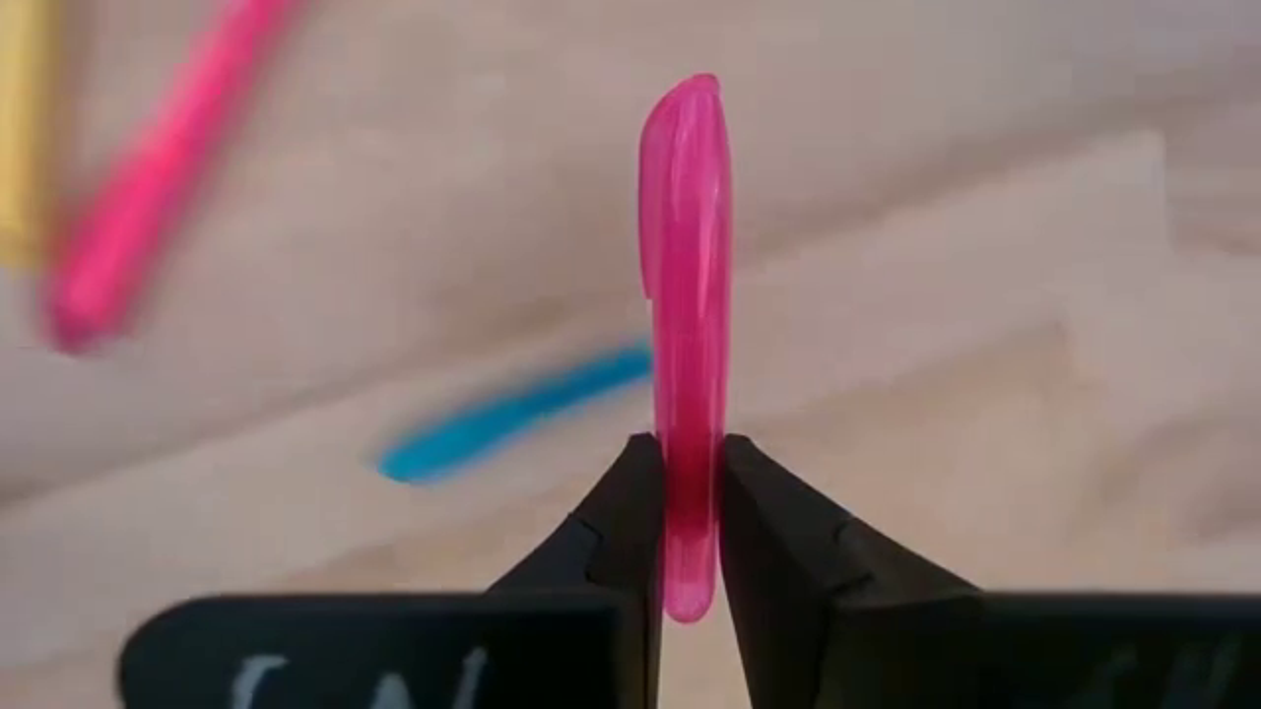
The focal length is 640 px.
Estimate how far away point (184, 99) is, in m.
0.151
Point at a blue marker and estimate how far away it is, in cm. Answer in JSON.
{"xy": [465, 436], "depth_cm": 18.0}
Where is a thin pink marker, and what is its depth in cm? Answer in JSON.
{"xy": [684, 158], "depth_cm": 9.5}
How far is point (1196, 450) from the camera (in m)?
0.208
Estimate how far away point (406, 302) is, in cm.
17.2
